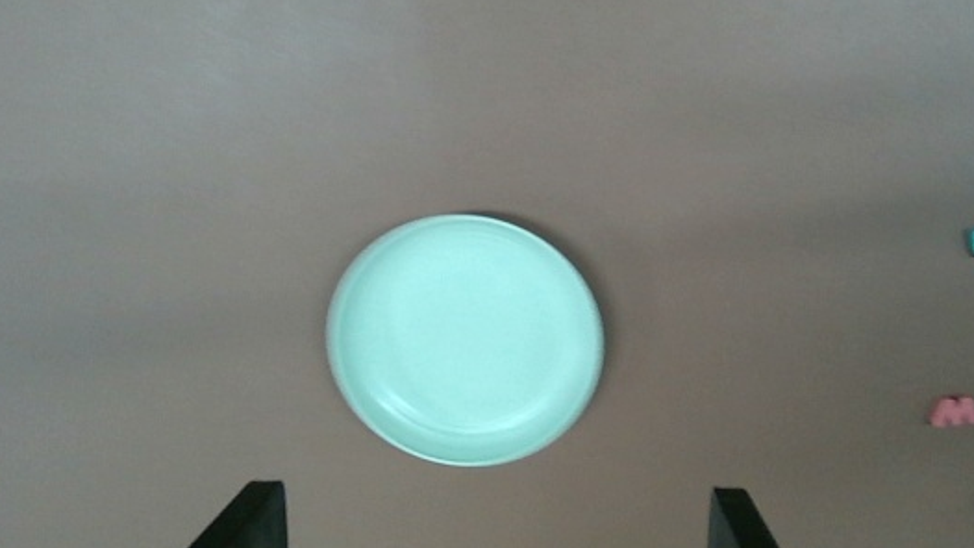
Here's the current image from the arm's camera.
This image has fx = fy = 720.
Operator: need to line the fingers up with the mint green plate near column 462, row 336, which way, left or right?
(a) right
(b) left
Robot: b
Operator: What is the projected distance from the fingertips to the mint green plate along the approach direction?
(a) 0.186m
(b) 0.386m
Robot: b
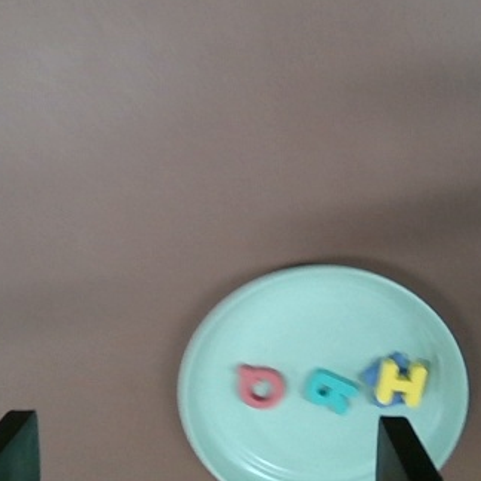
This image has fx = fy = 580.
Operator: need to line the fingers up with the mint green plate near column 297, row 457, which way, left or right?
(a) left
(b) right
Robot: b
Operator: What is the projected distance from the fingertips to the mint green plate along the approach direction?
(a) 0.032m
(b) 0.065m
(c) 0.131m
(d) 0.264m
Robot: d
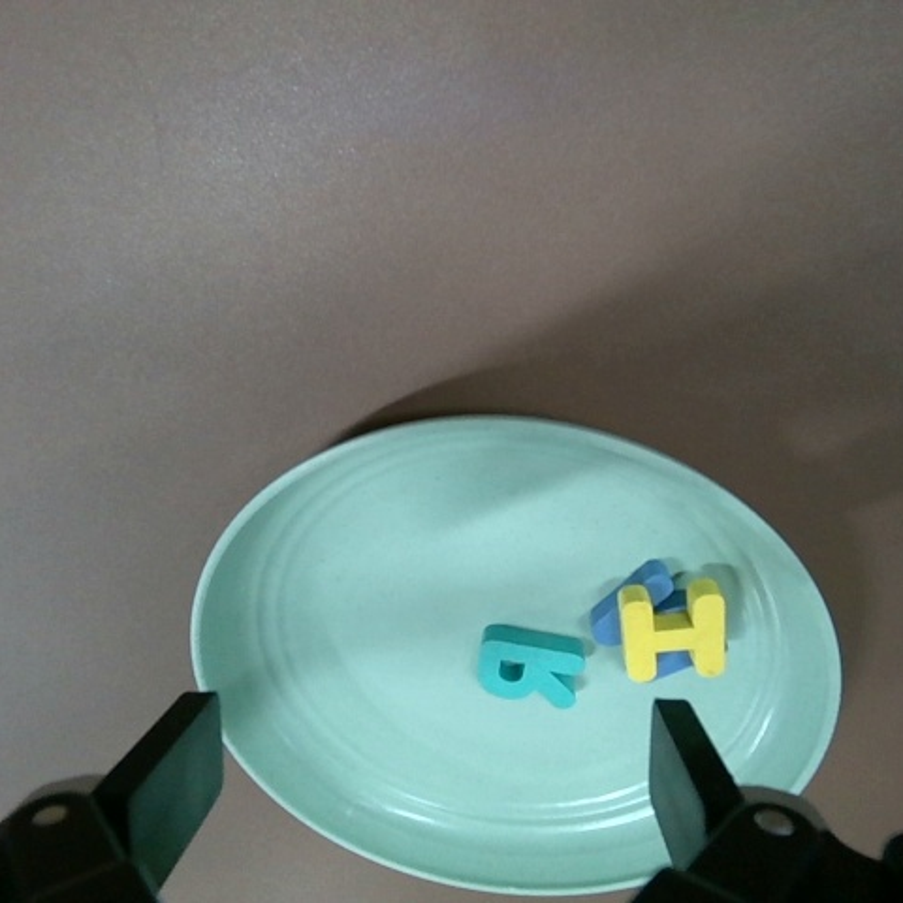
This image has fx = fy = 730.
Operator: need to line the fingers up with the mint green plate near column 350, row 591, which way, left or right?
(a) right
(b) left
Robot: b
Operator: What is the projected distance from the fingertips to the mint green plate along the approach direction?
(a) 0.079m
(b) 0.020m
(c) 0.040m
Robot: a
